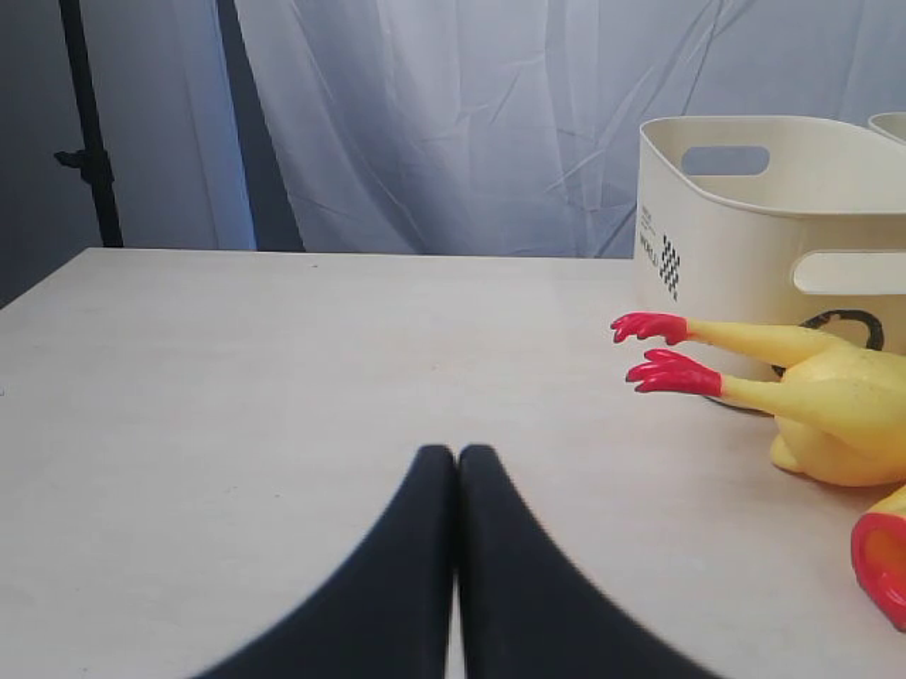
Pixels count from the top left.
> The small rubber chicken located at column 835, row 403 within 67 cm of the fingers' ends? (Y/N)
Y
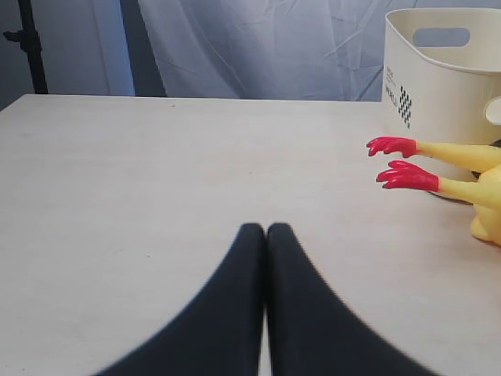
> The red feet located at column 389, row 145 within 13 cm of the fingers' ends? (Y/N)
N
